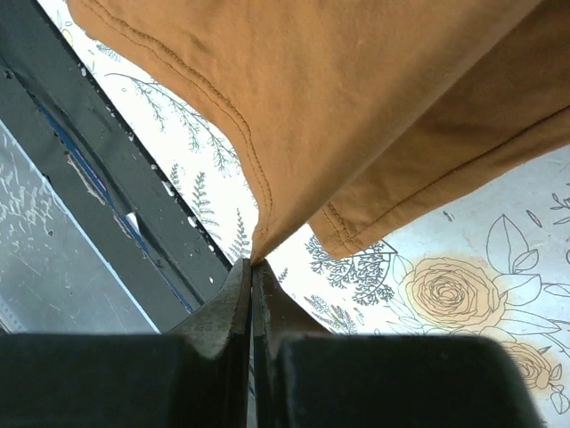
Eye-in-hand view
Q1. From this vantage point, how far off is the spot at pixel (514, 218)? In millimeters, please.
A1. 149 mm.

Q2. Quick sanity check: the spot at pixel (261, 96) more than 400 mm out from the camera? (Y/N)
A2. N

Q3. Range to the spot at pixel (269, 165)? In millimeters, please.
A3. 166 mm.

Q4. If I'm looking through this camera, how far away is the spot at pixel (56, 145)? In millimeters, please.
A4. It's 271 mm away.

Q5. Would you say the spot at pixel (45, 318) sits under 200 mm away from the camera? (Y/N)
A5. N

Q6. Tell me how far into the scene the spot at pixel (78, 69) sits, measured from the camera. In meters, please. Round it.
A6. Somewhere near 0.23 m.

